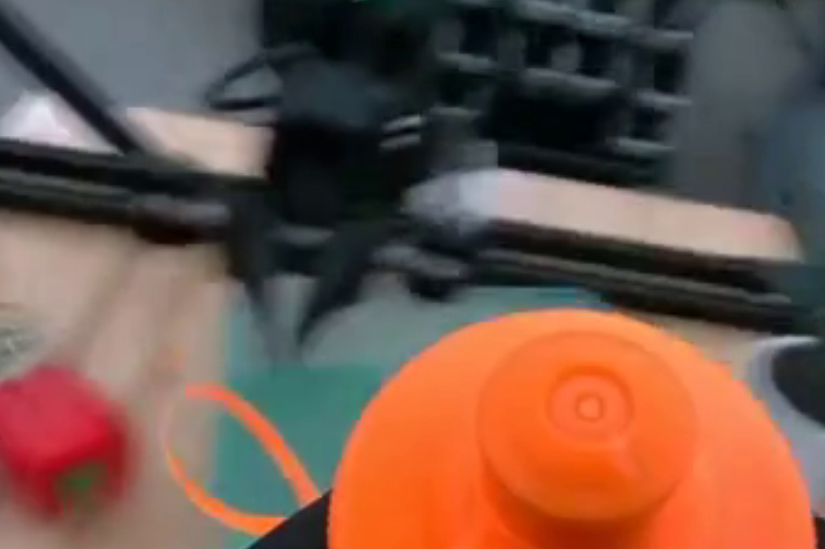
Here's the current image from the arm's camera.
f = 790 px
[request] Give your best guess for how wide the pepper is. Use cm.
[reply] approx. 6.7 cm
